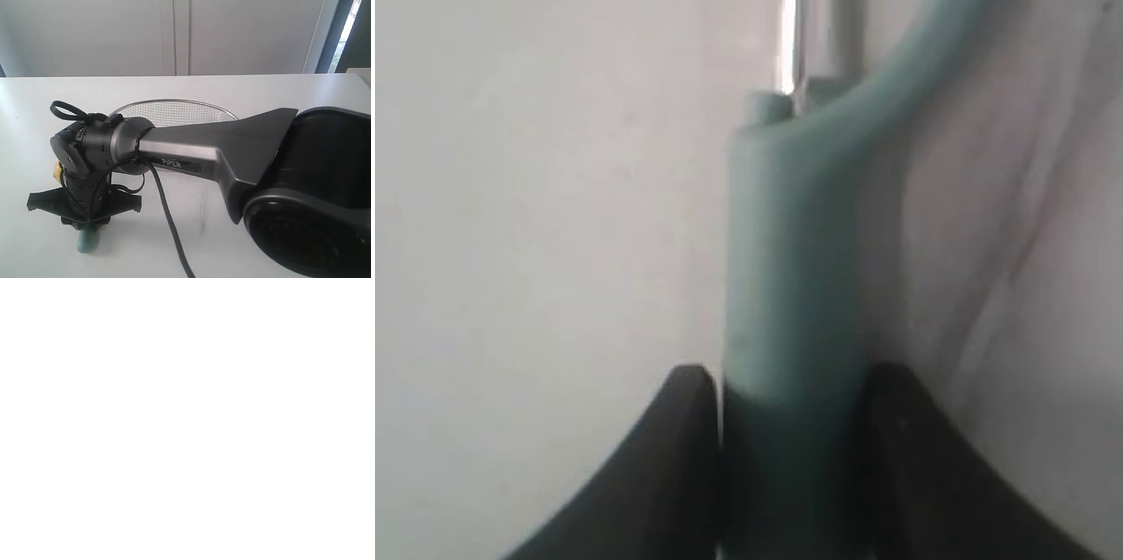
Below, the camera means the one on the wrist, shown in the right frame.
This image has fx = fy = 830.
which of the point at (564, 526) and the point at (957, 97) does the camera see from farther away The point at (957, 97)
which of the point at (404, 204) and the point at (1035, 219) does the camera see from farther away The point at (404, 204)
which of the point at (562, 442) and the point at (843, 321) does the camera see from farther away The point at (562, 442)
Estimate, in the real 3D scene, the distance from the point at (957, 97) to the peeler located at (791, 275). (in cm) No need to be exact. Don't use digits. Three centimetres
What's the z-distance of the peeler located at (791, 275) from the camera? (in cm) No need to be exact. Don't use digits. Eleven centimetres
